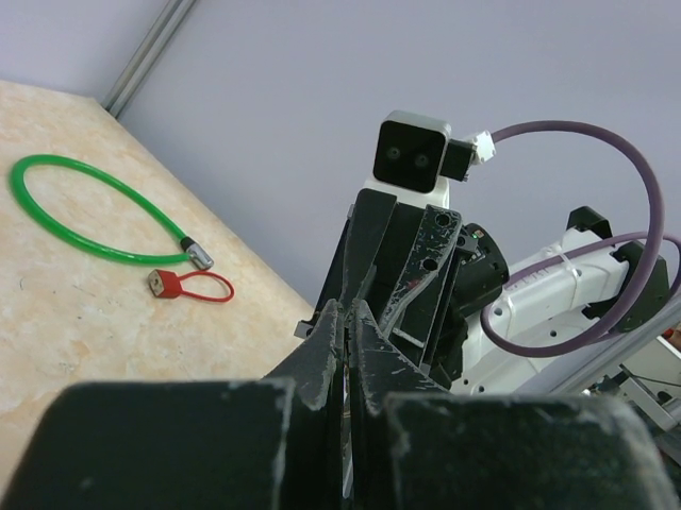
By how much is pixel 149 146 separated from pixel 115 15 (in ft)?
0.77

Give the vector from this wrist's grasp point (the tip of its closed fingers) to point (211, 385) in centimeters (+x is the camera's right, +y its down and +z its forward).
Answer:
(-1.2, -0.8, -11.4)

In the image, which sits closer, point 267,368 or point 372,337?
point 372,337

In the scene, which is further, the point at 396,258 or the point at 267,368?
the point at 267,368

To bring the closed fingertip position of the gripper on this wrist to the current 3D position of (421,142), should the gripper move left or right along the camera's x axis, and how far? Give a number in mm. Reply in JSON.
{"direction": "right", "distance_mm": 45}

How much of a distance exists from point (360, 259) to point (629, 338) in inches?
29.26

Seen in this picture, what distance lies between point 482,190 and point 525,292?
399mm

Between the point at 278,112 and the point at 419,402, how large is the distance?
80.6 cm

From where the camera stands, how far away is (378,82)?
734 millimetres

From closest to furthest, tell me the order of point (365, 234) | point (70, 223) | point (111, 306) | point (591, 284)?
point (365, 234) < point (591, 284) < point (111, 306) < point (70, 223)

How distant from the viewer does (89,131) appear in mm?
680

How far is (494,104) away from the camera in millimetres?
706

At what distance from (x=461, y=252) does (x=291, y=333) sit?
0.46m

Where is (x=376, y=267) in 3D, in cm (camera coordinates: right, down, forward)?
(1.6, 0.6, 22.7)

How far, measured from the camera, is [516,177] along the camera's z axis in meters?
0.72

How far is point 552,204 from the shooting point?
72.1 centimetres

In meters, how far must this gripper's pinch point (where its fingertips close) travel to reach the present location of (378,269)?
0.08

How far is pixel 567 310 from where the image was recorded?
0.40 m

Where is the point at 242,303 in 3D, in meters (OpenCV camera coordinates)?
(-0.158, 0.072, 0.630)

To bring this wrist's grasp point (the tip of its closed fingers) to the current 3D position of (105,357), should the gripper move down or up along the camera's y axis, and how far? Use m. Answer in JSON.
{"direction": "down", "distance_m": 0.078}

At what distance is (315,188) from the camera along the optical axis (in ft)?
2.60

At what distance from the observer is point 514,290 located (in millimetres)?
378

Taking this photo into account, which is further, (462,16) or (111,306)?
(462,16)

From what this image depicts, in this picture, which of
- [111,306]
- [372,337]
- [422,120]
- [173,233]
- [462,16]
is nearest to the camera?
[372,337]

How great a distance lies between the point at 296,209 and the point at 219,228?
14.8 centimetres

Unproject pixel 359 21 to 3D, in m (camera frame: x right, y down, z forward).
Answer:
(0.023, -0.409, 0.721)

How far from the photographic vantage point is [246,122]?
0.79 metres
